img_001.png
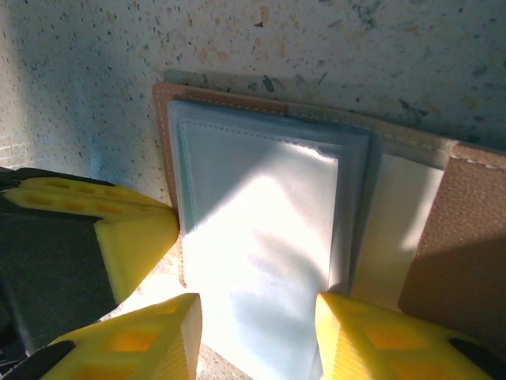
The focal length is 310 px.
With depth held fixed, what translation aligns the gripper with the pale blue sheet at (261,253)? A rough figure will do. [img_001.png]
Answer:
0 centimetres right, 1 centimetre up
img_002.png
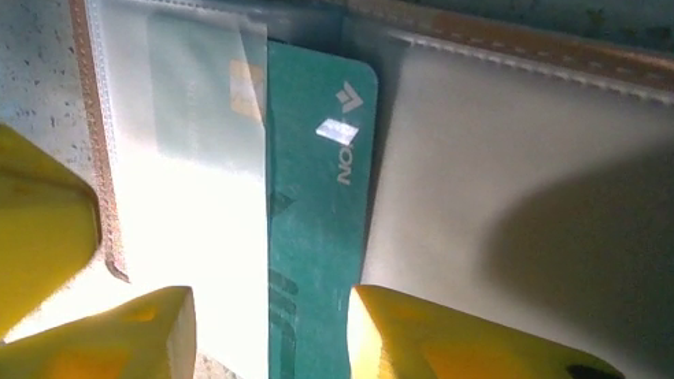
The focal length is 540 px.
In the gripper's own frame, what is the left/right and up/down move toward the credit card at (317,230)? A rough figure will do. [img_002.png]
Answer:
1 centimetre right, 1 centimetre up
